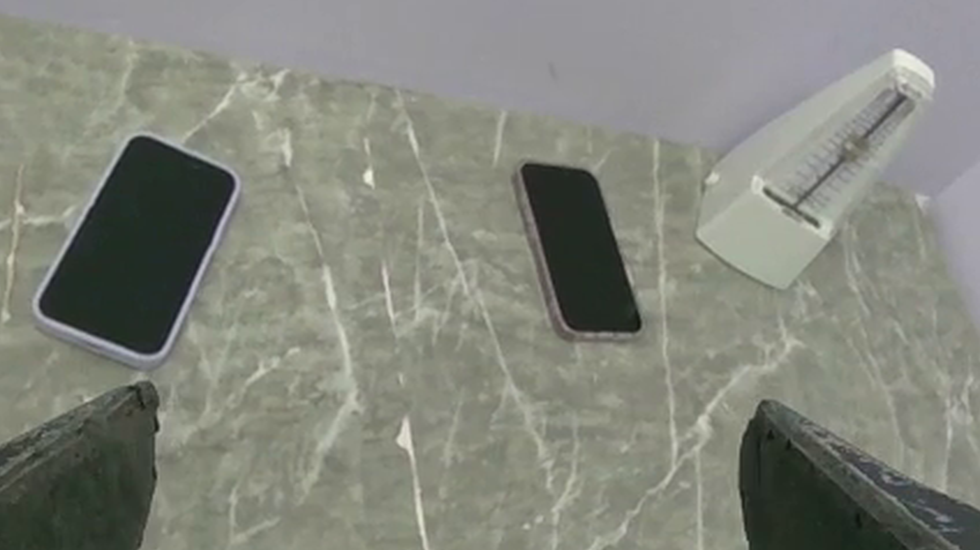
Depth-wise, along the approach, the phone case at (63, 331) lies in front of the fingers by 23.9 centimeters.
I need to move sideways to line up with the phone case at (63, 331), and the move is 22.3 centimeters left.
